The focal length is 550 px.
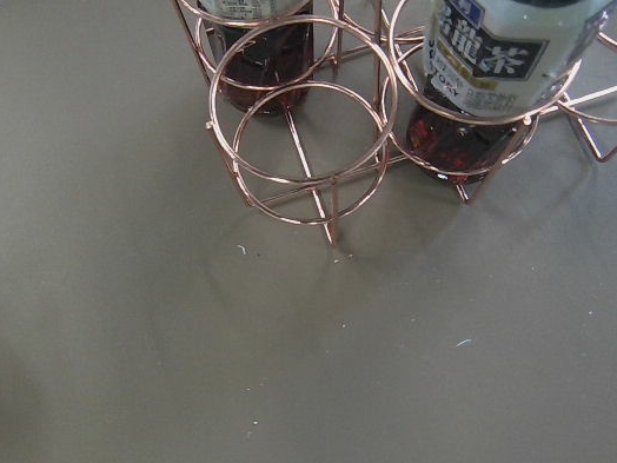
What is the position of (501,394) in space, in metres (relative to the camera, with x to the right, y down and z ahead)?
(0.110, 0.093, 0.316)

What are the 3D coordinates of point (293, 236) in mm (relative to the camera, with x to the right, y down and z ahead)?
(-9, 3, 350)

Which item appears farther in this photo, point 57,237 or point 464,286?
point 57,237

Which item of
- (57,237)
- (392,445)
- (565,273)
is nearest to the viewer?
(392,445)

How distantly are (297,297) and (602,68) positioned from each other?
0.254m

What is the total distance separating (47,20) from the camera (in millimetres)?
409

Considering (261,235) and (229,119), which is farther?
(229,119)

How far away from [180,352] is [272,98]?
169mm

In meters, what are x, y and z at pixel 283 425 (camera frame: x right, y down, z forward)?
(-0.015, 0.113, 0.317)

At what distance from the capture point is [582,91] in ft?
1.211

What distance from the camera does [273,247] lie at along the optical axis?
34.8 centimetres

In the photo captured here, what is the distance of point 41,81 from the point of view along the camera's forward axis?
0.393m

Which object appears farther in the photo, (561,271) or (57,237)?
(57,237)

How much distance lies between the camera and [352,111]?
0.373 m

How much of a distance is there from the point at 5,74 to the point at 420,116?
30.4cm

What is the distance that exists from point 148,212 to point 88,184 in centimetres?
4.9

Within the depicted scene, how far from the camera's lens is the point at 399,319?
1.086 ft

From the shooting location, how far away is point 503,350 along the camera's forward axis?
323 millimetres

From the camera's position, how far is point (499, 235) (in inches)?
13.51

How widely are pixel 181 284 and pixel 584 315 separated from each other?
9.57 inches

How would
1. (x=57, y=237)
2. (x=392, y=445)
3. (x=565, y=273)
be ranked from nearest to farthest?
(x=392, y=445) → (x=565, y=273) → (x=57, y=237)

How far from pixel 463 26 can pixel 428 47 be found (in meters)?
0.041

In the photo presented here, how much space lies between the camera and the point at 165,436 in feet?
1.043
